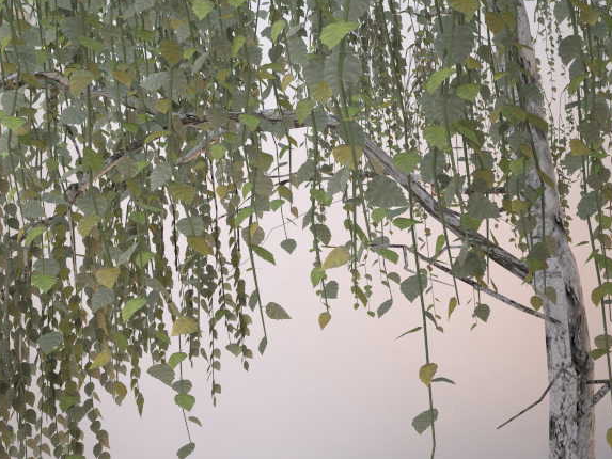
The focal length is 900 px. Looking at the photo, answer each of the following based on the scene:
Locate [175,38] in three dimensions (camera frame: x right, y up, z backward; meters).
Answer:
(-0.15, 0.22, -1.14)

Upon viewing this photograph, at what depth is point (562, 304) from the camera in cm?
158

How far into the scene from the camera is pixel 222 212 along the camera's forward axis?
4351mm

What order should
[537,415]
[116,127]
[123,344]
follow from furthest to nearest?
[116,127]
[537,415]
[123,344]

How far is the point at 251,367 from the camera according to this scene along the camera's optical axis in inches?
167

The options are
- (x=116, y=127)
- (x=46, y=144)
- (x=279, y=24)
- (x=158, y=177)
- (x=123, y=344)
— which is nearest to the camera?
(x=279, y=24)

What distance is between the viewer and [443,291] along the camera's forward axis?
4034 mm

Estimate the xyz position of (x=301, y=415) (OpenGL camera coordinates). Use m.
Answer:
(-0.01, -0.85, -4.16)

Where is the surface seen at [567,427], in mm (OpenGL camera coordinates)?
(473, -360, -1563)

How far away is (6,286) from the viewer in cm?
149

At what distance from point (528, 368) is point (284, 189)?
288 cm

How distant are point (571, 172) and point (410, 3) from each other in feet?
11.0

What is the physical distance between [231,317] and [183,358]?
612 millimetres

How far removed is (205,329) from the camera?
4.32 meters

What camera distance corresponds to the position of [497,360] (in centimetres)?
394

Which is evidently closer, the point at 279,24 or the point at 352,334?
the point at 279,24

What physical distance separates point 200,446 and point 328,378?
26.2 inches

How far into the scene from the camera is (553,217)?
5.32 feet

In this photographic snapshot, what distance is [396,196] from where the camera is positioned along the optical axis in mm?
539

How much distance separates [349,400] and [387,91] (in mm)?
2196

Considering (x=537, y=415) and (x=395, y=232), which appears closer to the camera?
(x=537, y=415)

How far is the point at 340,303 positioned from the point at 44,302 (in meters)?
2.59

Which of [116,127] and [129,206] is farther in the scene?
[116,127]
